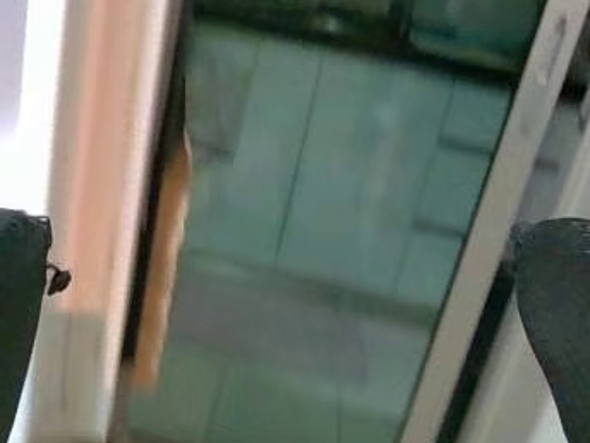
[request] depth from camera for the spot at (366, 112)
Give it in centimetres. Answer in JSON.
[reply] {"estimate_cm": 96.9}
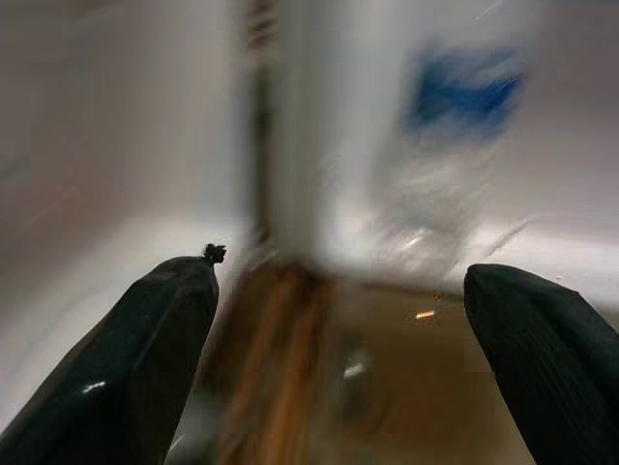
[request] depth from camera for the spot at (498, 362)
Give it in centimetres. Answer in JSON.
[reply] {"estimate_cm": 8.4}
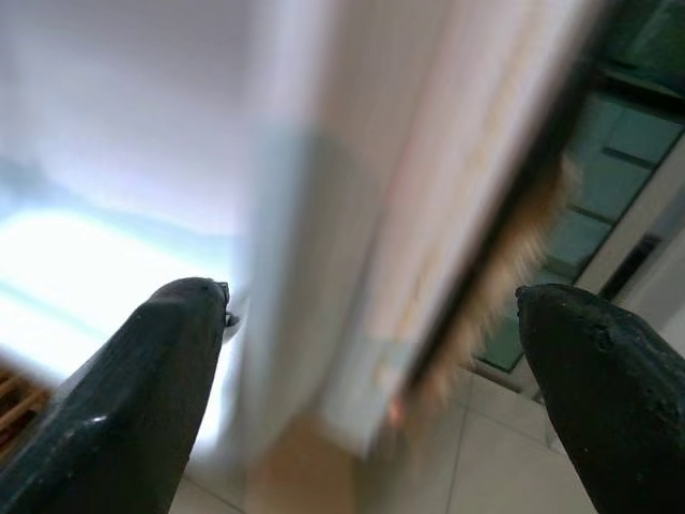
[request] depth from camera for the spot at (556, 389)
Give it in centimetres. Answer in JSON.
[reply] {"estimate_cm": 8.4}
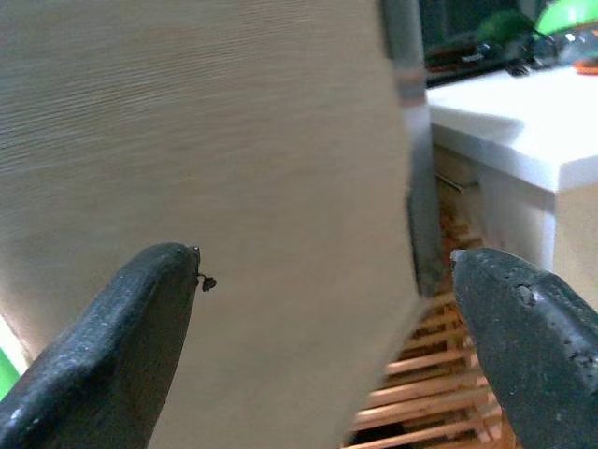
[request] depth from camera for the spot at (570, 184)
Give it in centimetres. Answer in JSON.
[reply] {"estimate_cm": 38.3}
